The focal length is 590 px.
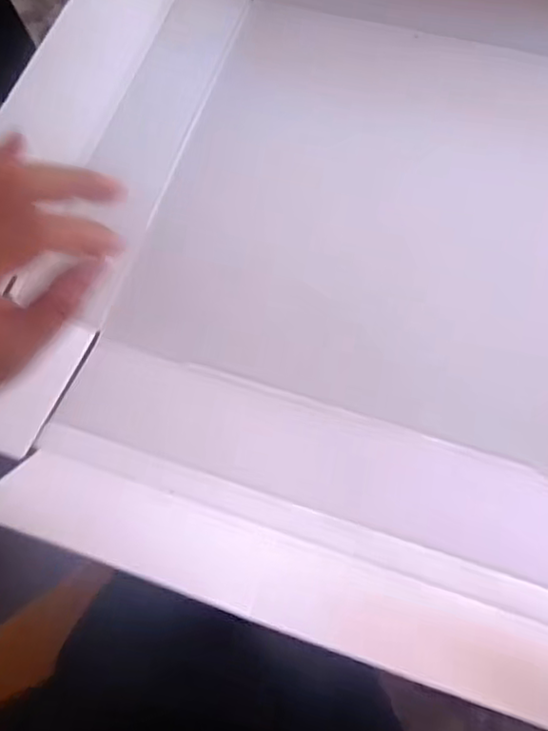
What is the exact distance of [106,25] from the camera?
0.447 m

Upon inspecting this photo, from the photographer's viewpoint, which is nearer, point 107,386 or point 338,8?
point 107,386

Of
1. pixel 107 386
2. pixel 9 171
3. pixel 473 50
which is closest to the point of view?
pixel 9 171

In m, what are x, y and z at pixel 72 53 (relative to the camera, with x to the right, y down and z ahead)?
(-0.160, -0.247, 0.434)

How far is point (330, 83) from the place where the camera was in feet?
1.686

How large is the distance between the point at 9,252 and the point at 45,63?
0.808ft

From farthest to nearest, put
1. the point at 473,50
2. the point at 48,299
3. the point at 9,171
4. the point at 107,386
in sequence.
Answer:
the point at 473,50, the point at 107,386, the point at 48,299, the point at 9,171

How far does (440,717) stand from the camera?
1.197ft

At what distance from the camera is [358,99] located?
0.519 metres

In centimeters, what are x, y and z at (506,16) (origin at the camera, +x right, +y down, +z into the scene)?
(21.2, -31.6, 47.7)

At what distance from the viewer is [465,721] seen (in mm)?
364

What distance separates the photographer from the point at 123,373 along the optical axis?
43.7cm

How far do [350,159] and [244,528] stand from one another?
0.337 meters

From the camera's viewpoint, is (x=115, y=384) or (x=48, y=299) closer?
(x=48, y=299)

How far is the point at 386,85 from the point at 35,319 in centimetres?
39.9

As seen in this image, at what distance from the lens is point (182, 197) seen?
46.6 centimetres

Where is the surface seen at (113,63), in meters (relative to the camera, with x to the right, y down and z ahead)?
(-0.134, -0.251, 0.456)

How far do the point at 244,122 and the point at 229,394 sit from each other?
0.235 meters

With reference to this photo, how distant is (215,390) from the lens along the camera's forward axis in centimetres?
47.0

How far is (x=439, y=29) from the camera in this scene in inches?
19.47

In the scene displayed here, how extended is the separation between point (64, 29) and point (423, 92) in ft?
1.051

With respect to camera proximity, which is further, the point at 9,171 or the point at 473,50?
the point at 473,50

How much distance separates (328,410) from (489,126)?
0.299 m
